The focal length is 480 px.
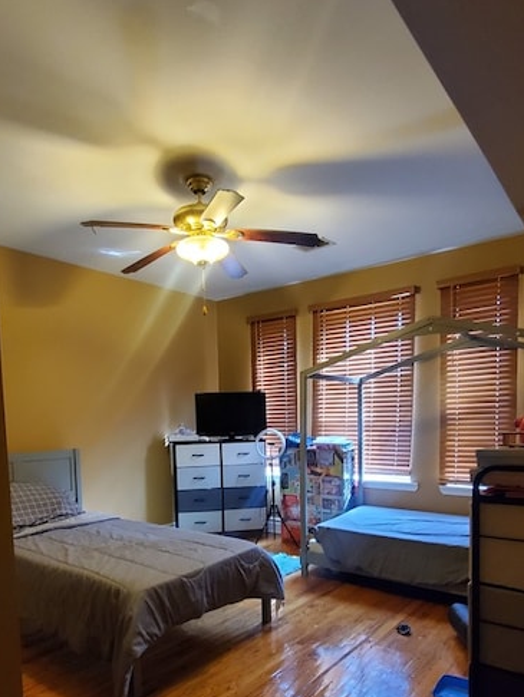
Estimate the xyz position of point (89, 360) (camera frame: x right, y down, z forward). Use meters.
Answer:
(-1.60, 0.17, 4.51)

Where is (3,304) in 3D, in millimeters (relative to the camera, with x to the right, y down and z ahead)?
(-2056, -289, 3953)

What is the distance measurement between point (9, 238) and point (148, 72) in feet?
7.44

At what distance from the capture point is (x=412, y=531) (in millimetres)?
3307

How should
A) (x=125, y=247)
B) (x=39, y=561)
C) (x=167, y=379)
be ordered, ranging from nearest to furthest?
(x=39, y=561)
(x=125, y=247)
(x=167, y=379)

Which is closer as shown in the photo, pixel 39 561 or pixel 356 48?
pixel 356 48

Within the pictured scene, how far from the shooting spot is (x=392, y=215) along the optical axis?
3.59 metres

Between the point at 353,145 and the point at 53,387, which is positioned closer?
the point at 353,145

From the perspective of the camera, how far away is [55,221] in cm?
358

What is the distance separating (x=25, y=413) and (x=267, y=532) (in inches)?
108

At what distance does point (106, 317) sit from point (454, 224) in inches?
122

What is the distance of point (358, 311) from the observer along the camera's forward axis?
15.6 feet

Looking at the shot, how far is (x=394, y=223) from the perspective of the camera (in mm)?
3723

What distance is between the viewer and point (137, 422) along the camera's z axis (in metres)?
4.82

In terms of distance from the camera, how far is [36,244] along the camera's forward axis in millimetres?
4028

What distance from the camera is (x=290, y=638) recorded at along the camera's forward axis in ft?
8.30

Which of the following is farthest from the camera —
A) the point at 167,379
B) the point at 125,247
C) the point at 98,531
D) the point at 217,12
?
the point at 167,379

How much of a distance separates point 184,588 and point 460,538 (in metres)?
1.97

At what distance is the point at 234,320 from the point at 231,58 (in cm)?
370

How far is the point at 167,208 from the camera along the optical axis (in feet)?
11.2

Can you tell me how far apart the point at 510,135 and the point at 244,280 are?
3.49 metres

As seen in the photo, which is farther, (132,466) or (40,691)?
(132,466)

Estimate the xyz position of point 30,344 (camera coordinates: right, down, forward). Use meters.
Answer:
(-1.93, 0.02, 4.08)
